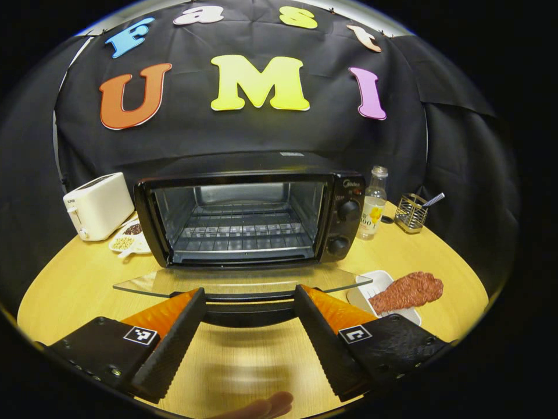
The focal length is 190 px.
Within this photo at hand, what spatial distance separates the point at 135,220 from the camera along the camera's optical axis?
0.408 meters

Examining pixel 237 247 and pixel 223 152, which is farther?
pixel 223 152

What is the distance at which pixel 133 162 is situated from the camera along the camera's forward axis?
47.4 centimetres

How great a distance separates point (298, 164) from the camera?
0.904 ft

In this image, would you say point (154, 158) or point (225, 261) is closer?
point (225, 261)

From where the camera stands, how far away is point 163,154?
19.71 inches

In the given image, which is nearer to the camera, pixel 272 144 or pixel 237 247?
pixel 237 247

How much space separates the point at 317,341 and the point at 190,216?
37.6cm

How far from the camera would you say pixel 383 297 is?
223mm

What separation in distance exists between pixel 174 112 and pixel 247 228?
496 mm

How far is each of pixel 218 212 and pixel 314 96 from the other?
1.838 feet

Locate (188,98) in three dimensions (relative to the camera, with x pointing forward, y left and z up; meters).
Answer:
(0.453, 0.277, 0.422)

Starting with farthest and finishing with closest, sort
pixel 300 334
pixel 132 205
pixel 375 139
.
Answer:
pixel 375 139, pixel 132 205, pixel 300 334

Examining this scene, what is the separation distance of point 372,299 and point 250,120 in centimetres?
61.8

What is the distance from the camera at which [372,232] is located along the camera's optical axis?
39.6cm

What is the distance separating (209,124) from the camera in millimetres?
508

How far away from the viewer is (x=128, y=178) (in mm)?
488

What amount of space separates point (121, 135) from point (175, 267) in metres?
0.570

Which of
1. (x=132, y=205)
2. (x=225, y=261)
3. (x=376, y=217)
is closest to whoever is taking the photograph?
(x=225, y=261)

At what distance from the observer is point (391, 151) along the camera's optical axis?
26.52 inches

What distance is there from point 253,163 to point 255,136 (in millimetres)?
346

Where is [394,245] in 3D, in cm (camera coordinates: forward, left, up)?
(38.6, -28.8, -9.7)

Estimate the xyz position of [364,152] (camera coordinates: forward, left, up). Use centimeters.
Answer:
(65.6, -34.9, 25.3)
